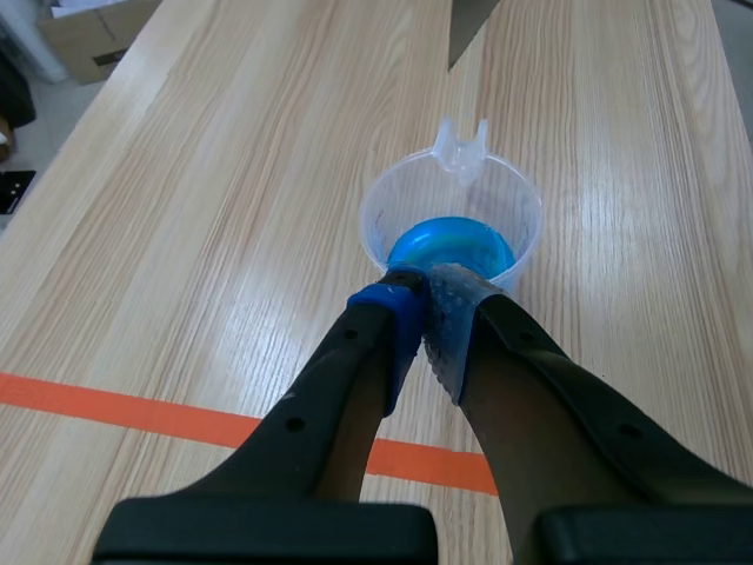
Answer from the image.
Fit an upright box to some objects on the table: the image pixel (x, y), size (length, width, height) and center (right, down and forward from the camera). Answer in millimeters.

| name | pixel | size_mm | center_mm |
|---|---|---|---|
| clear plastic cup | [453, 177] | [91, 87, 88] | [48, -30, 282] |

